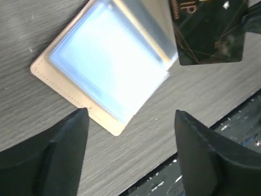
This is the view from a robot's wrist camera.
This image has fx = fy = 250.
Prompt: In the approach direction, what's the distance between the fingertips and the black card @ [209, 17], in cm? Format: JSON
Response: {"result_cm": 6.8}

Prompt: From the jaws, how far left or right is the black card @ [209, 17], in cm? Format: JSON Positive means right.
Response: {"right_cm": 5.8}

